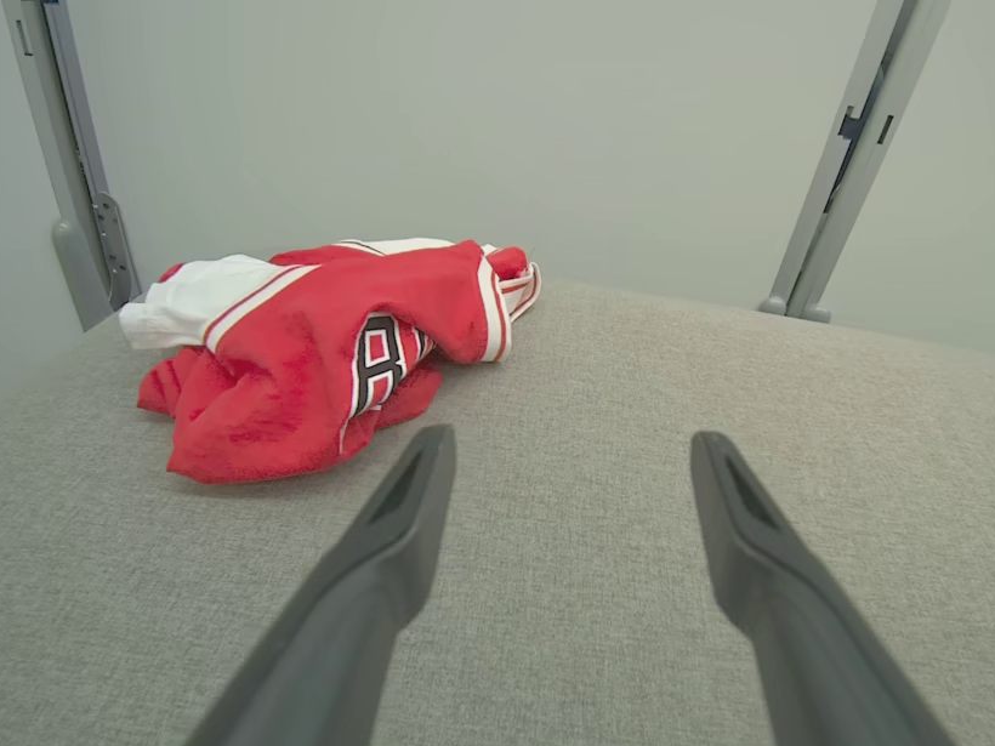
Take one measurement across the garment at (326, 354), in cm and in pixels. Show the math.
Physical size ≈ 18.6 cm
Edge pixels: (141, 385), (511, 325)
Size in the image = √((511 - 141)² + (385 - 325)²) = 375 px
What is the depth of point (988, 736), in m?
0.214
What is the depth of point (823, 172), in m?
0.765
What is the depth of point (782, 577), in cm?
7.4
